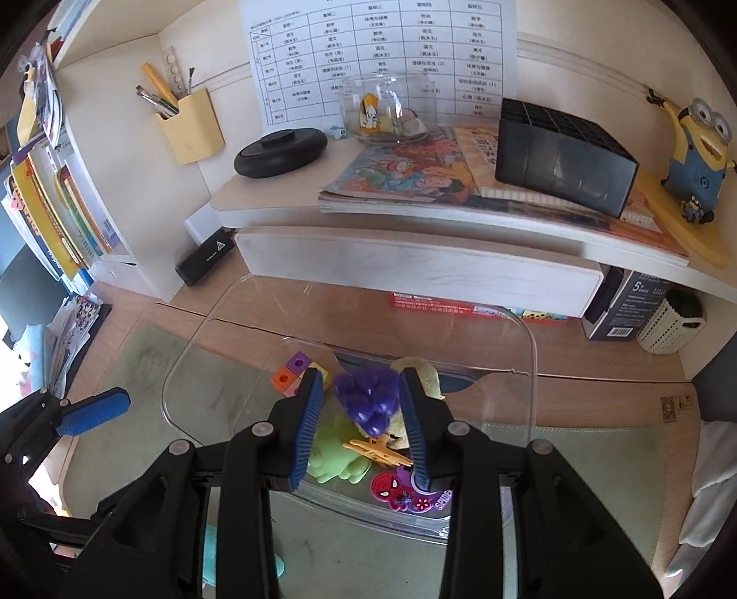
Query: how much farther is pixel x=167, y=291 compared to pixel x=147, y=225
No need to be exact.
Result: Close to 0.06 meters.
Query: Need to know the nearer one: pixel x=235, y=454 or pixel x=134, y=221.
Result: Pixel x=235, y=454 sits closer.
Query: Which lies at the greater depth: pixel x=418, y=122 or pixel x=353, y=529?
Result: Pixel x=418, y=122.
